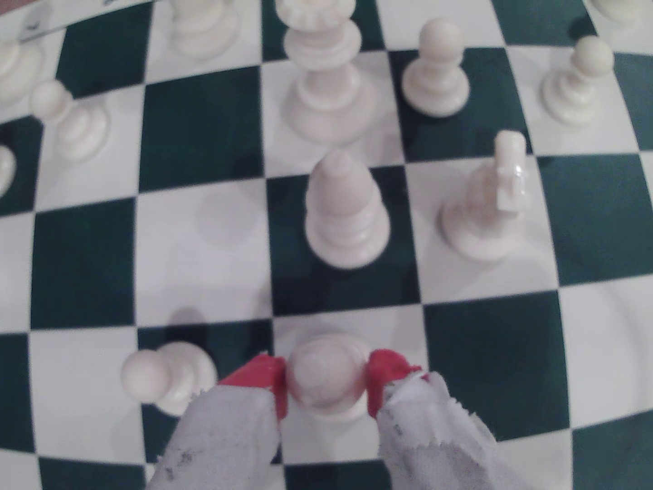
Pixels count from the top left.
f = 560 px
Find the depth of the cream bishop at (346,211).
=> That's 0.113 m.
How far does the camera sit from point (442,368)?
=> Roughly 0.132 m.
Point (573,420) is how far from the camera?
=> 0.124 m from the camera.
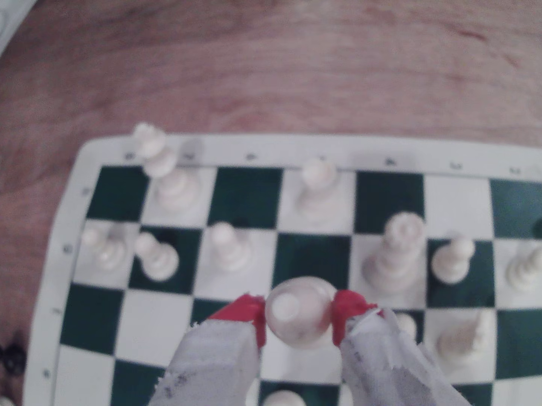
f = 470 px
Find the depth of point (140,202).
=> That's 0.249 m.
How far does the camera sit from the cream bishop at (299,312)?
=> Roughly 0.109 m.
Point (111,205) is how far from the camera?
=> 0.251 m from the camera.
